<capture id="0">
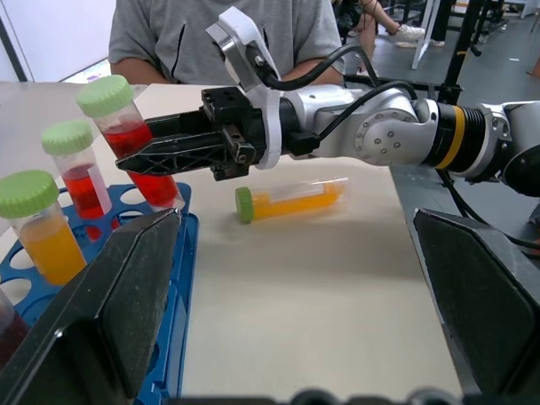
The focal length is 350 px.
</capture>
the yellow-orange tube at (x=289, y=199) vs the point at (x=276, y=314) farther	The yellow-orange tube at (x=289, y=199).
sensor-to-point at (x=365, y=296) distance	26.9cm.
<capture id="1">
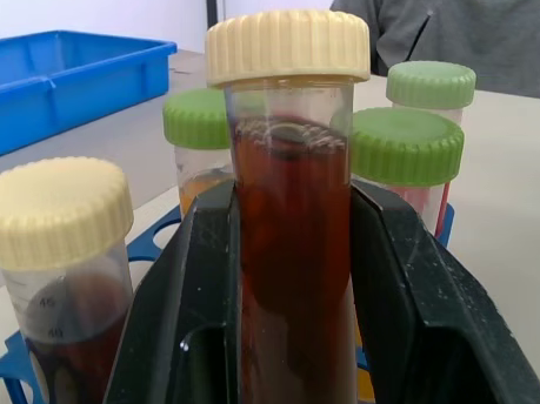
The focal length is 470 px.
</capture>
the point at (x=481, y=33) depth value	72.5cm.
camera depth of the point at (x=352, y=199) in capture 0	36.7cm.
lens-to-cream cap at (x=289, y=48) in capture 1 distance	7.3cm.
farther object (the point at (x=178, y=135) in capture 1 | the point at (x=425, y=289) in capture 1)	The point at (x=178, y=135) in capture 1.
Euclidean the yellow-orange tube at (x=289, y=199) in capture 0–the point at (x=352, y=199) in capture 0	7.5cm.
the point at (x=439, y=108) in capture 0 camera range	28.7cm.
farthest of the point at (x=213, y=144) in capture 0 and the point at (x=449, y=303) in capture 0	The point at (x=213, y=144) in capture 0.
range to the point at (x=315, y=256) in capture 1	8.7cm.
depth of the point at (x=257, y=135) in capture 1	8.3cm.
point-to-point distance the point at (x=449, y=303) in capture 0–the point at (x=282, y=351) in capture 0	17.3cm.
